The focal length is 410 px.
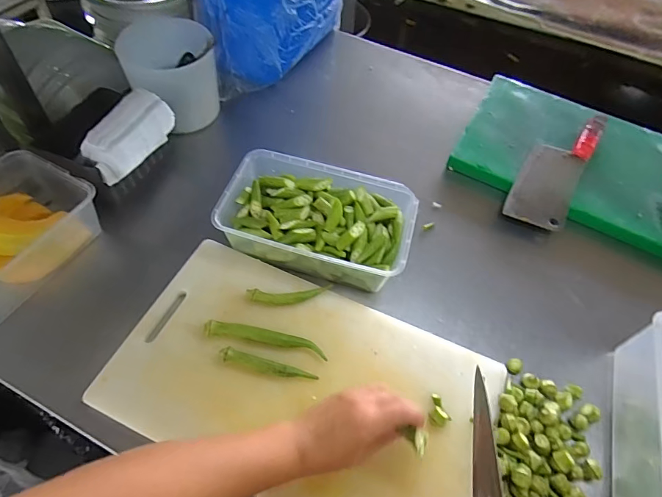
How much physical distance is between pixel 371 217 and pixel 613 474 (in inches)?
15.98

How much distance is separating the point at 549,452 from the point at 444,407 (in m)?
0.121

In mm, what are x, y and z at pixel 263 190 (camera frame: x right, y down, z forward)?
(-98, -84, 597)

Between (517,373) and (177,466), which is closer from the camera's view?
(177,466)

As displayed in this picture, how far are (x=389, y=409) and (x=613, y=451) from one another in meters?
0.291

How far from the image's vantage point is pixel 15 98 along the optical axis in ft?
2.070

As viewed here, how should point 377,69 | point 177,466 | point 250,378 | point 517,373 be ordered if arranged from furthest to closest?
point 377,69
point 517,373
point 250,378
point 177,466

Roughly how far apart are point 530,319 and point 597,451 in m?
0.171

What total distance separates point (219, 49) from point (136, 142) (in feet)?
0.944

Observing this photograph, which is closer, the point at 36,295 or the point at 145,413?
the point at 145,413

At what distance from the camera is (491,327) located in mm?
566

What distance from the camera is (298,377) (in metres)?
0.481

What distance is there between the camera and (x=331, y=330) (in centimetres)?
51.8

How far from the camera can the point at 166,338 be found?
0.499m

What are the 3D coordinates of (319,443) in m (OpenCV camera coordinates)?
(-0.011, 0.181, 0.384)

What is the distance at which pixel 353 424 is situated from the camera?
1.273 feet

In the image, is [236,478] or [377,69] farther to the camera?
[377,69]

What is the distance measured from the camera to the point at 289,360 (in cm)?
48.5

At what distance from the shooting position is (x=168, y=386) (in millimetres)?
467

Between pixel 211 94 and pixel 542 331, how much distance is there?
0.653m

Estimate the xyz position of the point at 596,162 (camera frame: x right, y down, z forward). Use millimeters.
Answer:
(468, -152, 736)

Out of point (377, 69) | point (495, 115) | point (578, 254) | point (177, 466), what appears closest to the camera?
point (177, 466)

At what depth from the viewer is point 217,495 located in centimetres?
33.3
